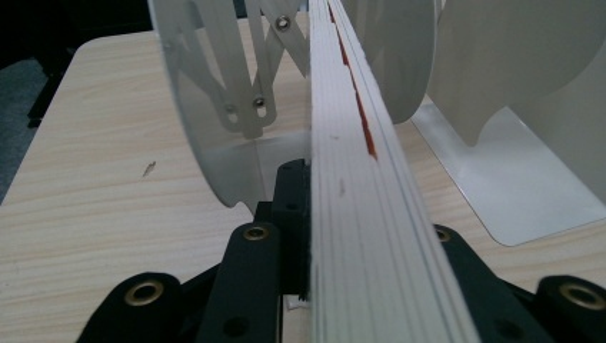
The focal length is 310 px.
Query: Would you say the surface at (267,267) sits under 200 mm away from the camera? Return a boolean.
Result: True
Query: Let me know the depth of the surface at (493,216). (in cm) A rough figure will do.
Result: Roughly 21 cm from the viewpoint.
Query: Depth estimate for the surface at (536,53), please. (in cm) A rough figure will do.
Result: 15 cm.
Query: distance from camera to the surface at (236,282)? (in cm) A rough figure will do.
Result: I'd estimate 7 cm.
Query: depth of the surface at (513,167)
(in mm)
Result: I'd say 231 mm.
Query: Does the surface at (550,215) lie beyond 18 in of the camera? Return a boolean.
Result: False
